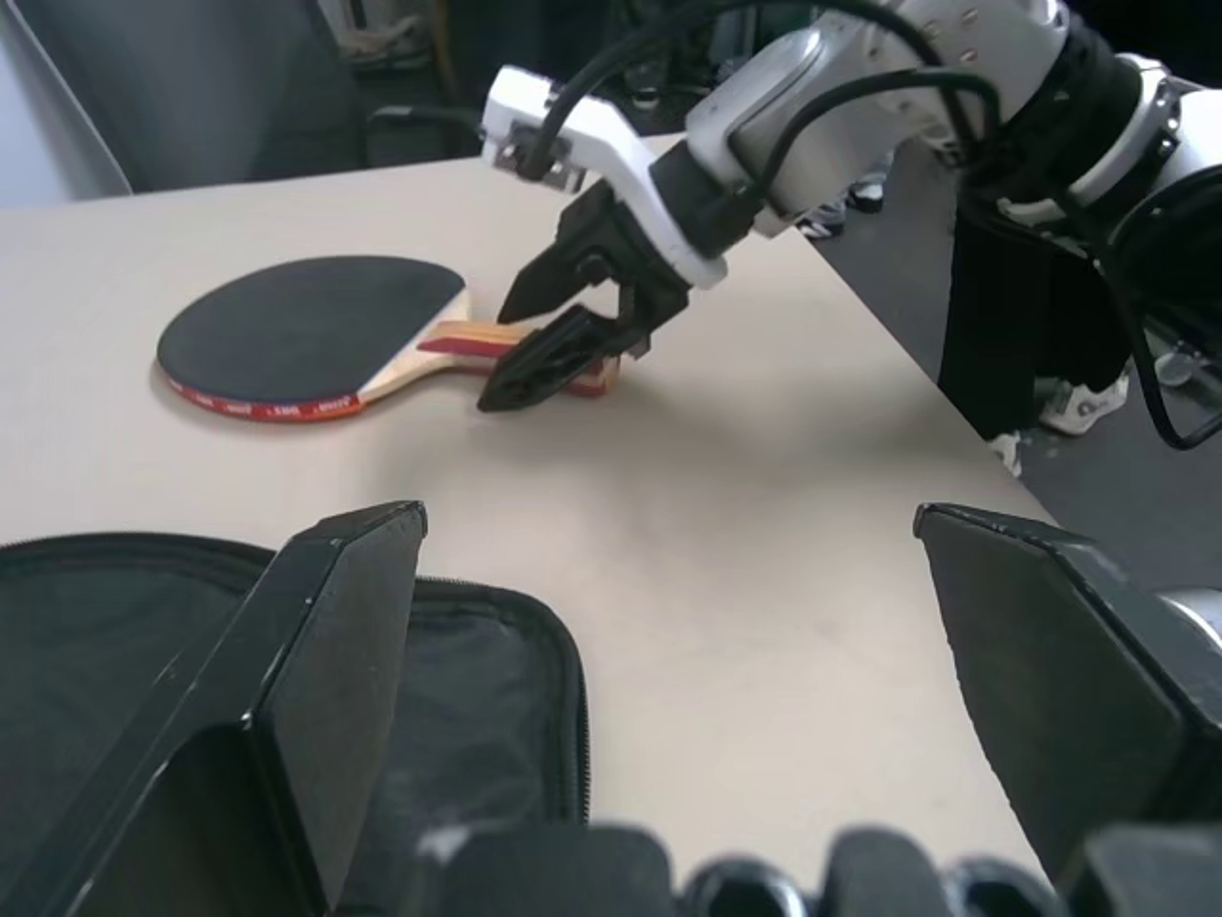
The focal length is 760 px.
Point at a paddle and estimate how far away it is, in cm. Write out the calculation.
Position in the image: (308, 331)
Edges: (163, 368), (470, 311)
Apparent size = √((470 - 163)² + (368 - 311)²) = 312 px
Physical size ≈ 16.0 cm
Depth = focal length · physical size / apparent size = 760 · 16.0 / 312 = 39.0 cm
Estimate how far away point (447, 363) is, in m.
0.384
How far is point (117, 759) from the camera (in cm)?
5.6
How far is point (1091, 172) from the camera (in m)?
0.284
